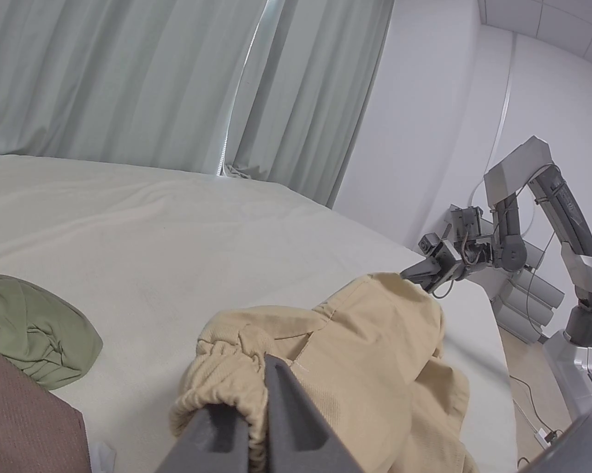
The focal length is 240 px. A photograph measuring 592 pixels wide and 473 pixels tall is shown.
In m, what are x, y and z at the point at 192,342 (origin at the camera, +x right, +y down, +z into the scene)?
(-0.112, 0.120, 0.237)

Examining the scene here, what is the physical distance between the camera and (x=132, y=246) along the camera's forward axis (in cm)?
34.7

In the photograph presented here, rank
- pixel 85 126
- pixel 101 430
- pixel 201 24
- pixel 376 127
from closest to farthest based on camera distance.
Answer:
1. pixel 101 430
2. pixel 85 126
3. pixel 201 24
4. pixel 376 127

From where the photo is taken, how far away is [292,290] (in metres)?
0.423

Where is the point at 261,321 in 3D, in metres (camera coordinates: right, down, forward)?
(-0.017, 0.045, 0.121)

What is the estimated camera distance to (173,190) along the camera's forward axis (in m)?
0.725

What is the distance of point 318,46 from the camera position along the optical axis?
1.395 meters

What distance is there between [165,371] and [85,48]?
45.93 inches

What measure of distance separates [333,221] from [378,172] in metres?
1.309

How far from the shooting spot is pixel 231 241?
522 mm

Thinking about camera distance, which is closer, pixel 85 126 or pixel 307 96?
pixel 85 126

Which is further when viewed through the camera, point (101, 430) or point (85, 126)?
point (85, 126)

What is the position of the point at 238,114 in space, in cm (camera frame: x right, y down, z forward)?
(-30.9, -69.3, 123.6)

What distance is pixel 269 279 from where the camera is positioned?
1.399 feet

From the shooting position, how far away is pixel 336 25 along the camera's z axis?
139.5cm

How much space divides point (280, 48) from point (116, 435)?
164.6 centimetres

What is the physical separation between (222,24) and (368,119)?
1588 millimetres

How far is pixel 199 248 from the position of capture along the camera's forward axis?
1.422 ft

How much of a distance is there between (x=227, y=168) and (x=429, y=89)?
6.284 feet

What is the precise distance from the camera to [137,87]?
77.9cm

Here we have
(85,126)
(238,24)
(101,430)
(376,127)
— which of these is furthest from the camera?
(376,127)

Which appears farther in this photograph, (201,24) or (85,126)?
(201,24)

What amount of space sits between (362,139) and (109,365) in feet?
7.836
